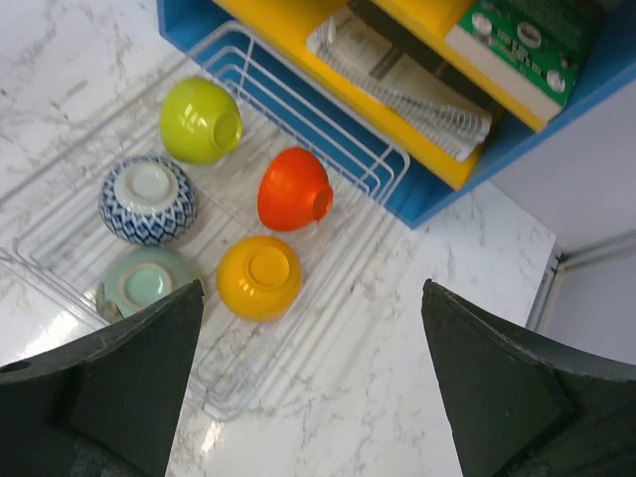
1. Depth estimate for pixel column 353, row 124, please. Use millimeters. No need to be exact. Leave out the unit.
651
2. Which has more distance from the camera: pixel column 440, row 58 or pixel column 242, row 373?
pixel column 440, row 58
3. Where along the depth axis is pixel column 139, row 399, counting from the camera, in millimeters? No need to be exact. Leave out the unit.
96
4. Pixel column 108, row 224 — depth, in millimeters? No need to be exact. Leave out the unit.
453
